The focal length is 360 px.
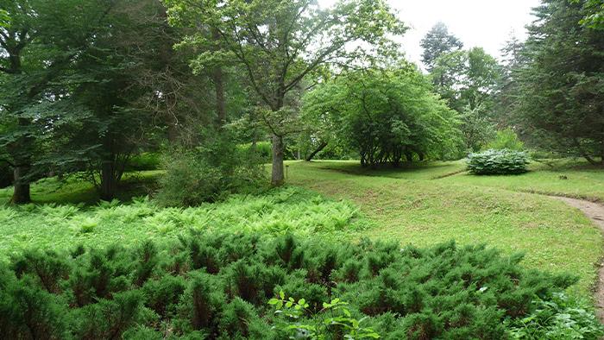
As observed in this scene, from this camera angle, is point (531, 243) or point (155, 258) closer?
point (155, 258)

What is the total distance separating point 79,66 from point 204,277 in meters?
15.2

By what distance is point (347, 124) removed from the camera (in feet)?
51.9

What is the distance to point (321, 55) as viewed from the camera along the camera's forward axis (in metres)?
12.4

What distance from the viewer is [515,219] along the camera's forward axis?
302 inches

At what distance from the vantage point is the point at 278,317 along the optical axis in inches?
91.6

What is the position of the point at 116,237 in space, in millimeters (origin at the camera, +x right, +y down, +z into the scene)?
(-4140, 1515, 8094)

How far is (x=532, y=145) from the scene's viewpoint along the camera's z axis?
1471 cm

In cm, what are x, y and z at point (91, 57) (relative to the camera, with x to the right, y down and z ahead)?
(-883, -471, 1514)

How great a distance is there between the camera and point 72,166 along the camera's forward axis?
556 inches

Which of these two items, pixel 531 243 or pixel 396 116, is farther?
pixel 396 116

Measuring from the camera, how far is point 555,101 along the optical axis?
13711mm

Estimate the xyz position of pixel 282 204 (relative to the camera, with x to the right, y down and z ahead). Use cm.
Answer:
(-55, 99, 1029)

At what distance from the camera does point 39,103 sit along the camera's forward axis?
540 inches

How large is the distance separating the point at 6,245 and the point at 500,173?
49.6ft

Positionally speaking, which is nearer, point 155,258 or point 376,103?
point 155,258

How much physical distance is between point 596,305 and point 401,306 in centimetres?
275

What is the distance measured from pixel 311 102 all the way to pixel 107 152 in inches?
346

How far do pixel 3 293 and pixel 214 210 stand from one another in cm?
750

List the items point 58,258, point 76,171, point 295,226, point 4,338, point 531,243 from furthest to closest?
point 76,171, point 295,226, point 531,243, point 58,258, point 4,338

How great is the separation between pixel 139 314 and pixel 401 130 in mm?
13695

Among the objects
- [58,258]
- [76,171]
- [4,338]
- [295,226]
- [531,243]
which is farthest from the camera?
[76,171]

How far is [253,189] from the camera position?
12172 mm
